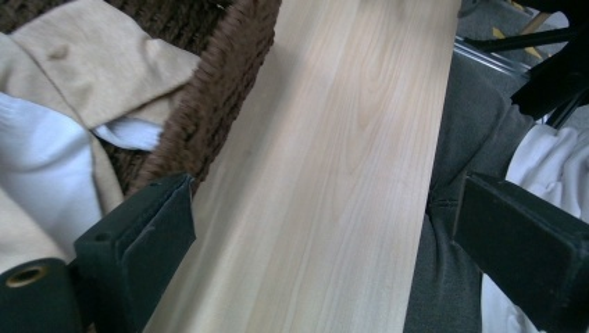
1. Let me check the distance from the spot at (573, 265) to the spot at (302, 290). Use m. Digits only.
0.170
2. In this picture, how far from the camera is the spot at (302, 290), in m? Digits only.
0.208
3. Looking at this photo, would you say the spot at (573, 265) is nearer to the camera than the spot at (24, 188)?
Yes.
